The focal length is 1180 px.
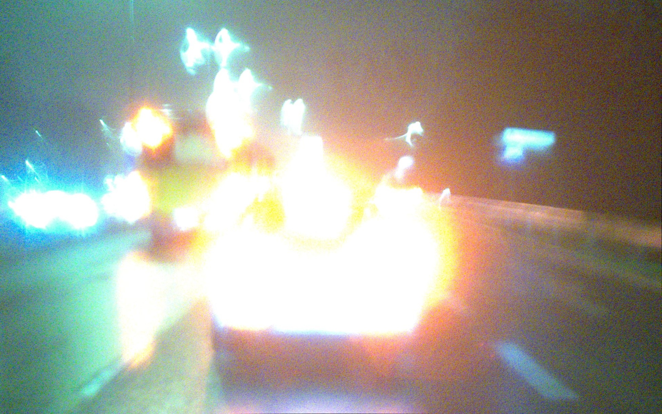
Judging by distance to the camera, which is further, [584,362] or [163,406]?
[584,362]

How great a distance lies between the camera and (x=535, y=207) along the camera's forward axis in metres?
39.8

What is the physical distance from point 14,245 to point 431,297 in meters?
16.2

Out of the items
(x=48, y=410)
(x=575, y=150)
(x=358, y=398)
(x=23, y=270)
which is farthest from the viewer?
(x=575, y=150)

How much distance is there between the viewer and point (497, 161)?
39.7 m

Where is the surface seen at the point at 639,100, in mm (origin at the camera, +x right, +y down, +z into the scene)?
(11607, -3800, 44175)

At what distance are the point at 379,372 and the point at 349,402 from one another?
2.01ft

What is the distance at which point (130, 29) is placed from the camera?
4238 centimetres

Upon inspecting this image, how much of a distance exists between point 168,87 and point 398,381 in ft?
114

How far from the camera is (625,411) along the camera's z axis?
807cm

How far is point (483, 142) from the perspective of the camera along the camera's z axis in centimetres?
3976

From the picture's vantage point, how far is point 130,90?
4252cm

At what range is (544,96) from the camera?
39540 mm

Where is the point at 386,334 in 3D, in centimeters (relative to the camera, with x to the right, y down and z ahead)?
(44, 99, 896)

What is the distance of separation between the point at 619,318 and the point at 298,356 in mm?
6421

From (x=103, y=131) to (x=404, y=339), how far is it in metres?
34.8

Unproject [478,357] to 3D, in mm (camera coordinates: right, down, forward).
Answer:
(1344, 1378, 10615)

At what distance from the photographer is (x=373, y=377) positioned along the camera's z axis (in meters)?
9.10

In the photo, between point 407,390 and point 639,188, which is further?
point 639,188

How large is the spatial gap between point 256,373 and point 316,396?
28.1 inches

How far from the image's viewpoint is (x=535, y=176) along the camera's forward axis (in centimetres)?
3965

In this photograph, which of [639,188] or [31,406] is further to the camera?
[639,188]

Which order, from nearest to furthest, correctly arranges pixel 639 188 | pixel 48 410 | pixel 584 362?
pixel 48 410 → pixel 584 362 → pixel 639 188
